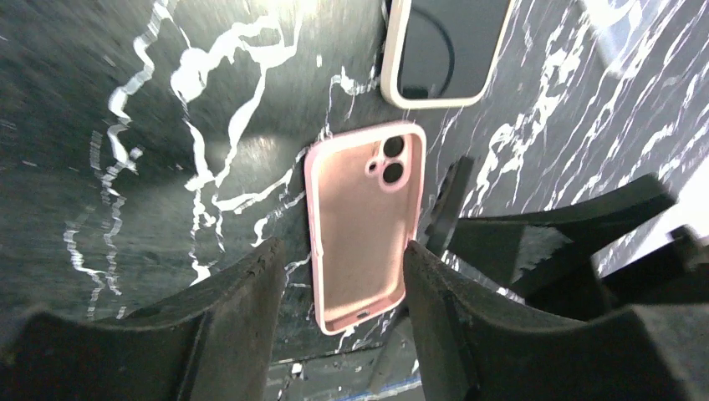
Which of the point at 476,286 and the point at 411,75 is the camera farther from?
point at 411,75
The point at 359,205 nearer to the lens than the point at 645,26?
Yes
Straight-line distance, the point at 340,195 to the point at 645,26 (m)? No need to be exact. Leave out the unit.
0.30
the depth at the point at 340,195 (m)? No need to be exact. Leave out the unit.
0.22
The point at 136,135 or the point at 480,69, which one's closer?
point at 136,135
